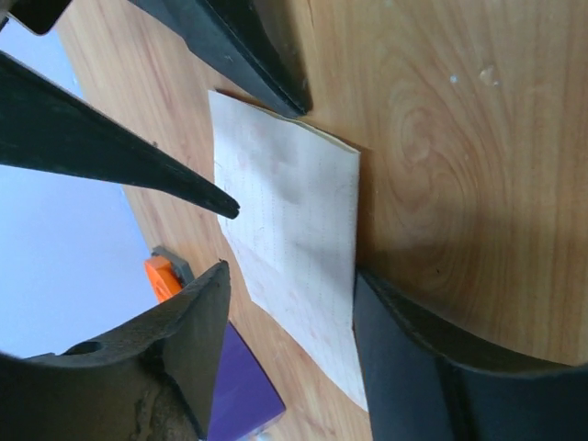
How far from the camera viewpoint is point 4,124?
3.52 inches

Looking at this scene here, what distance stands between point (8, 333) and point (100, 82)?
0.385m

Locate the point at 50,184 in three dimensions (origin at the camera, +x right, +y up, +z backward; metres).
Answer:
(-0.325, 0.048, -0.527)

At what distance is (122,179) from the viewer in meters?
0.107

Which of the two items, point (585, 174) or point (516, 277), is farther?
point (516, 277)

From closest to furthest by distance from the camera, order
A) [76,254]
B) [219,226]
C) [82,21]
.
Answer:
[219,226]
[82,21]
[76,254]

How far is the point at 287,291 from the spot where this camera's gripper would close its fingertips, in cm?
6.3

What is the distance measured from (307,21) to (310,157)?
0.044m

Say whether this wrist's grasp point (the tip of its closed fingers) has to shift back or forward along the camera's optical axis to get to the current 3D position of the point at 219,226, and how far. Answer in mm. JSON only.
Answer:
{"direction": "forward", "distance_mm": 124}

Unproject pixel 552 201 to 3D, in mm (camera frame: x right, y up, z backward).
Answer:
(53, 4, -80)

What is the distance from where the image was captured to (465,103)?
8.7cm

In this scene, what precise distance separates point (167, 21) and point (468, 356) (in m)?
0.129

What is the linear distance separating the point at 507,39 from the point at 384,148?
0.044m

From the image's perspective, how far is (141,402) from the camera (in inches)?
2.37

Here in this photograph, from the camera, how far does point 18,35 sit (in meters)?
0.472

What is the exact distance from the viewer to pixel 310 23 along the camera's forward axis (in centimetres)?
11.7

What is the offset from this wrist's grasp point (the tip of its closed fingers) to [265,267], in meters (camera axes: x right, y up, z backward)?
(-0.015, -0.007, -0.071)

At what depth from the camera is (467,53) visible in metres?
0.082

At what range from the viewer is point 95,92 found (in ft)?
1.467

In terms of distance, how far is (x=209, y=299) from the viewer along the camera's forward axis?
10.9 cm

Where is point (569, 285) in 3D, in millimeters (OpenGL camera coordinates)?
(59, -14, -85)

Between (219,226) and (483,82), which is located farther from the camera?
(219,226)

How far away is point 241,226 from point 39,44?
442 mm

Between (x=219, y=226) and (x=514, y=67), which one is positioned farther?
(x=219, y=226)

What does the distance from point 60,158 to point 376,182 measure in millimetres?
86

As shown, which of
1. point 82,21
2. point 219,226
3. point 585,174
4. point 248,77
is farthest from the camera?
point 82,21

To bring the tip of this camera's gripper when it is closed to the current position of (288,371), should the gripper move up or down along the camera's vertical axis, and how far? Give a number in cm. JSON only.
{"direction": "down", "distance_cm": 8.8}
